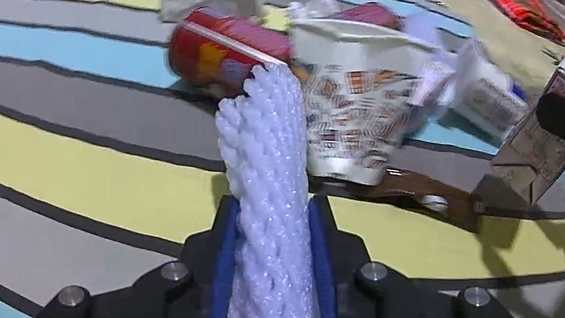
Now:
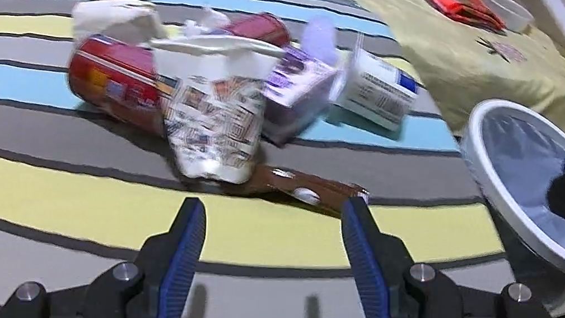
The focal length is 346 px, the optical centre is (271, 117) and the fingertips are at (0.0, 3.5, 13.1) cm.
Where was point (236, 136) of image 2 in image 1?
[377, 135]
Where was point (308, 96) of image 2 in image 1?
[431, 96]
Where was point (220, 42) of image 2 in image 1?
[357, 29]
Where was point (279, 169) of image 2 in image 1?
[397, 171]
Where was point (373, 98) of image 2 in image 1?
[486, 104]
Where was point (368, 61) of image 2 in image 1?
[482, 66]
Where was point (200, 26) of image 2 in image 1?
[308, 9]
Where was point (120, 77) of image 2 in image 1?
[239, 57]
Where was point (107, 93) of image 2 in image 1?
[219, 74]
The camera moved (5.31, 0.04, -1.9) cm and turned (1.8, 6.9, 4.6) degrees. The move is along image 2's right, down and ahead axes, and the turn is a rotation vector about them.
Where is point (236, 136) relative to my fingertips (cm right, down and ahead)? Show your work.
Match in image 1: (377, 135)
Lens distortion: small
Without the rotation = (377, 135) rotated by (-1.8, -6.9, -4.6) degrees = (335, 139)
Shift in x = 335 - 236 = 99 px
Pixels from centre = 335 - 271 = 64 px
Depth = (focal length * move right - pixels from centre * move ahead) / shift = (346 * 5.31 - 64 * (-1.9)) / 99 = (1837.26 - (-121.6)) / 99 = 1958.86 / 99 = 19.8 cm
Right of the camera = (x - centre x) * depth / focal length = (236 - 271) * 19.8 / 346 = -2.0 cm
Down from the camera = (y - centre y) * depth / focal length = (136 - 117) * 19.8 / 346 = 1.1 cm
From the fingertips = (right, down, depth) - fingertips = (-2.0, 1.1, 19.8) - (0.0, 3.5, 13.1) = (-2.0, -2.4, 6.7) cm
Would the fingertips close on that exact spot? no
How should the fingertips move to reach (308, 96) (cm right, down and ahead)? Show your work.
Match in image 1: (431, 96)
Lens distortion: too large to triangulate
Estimated depth ~ 24.3 cm
Right of the camera = (x - centre x) * depth / focal length = (308 - 271) * 24.3 / 346 = 2.6 cm
Down from the camera = (y - centre y) * depth / focal length = (96 - 117) * 24.3 / 346 = -1.5 cm
From the fingertips = (right, down, depth) - fingertips = (2.6, -1.5, 24.3) - (0.0, 3.5, 13.1) = (2.6, -5.0, 11.2) cm
Would the fingertips close on that exact spot? no
